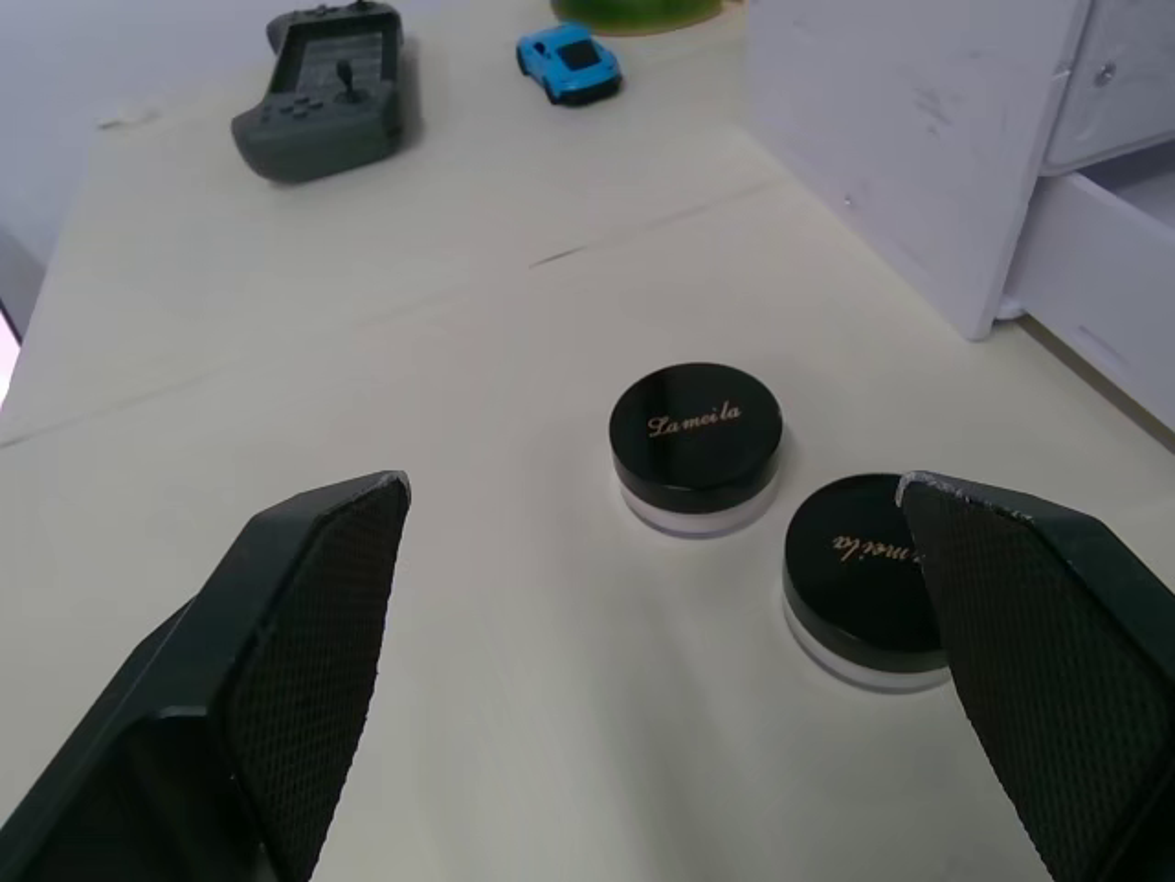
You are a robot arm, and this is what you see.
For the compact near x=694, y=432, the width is 4.9 cm.
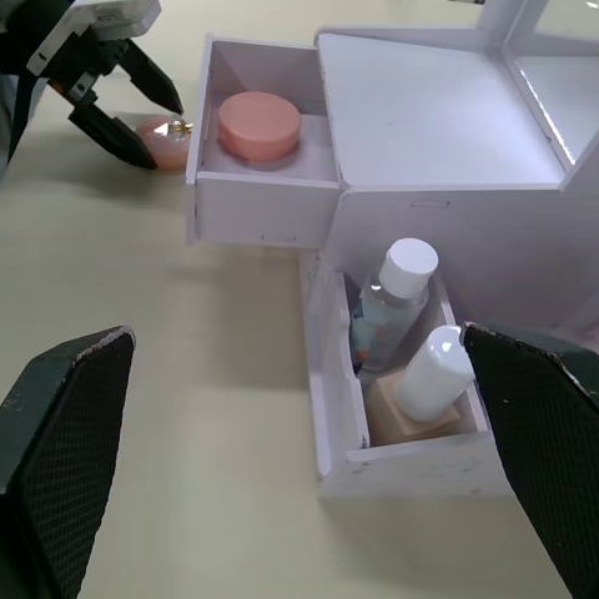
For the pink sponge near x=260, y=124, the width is 5.6 cm.
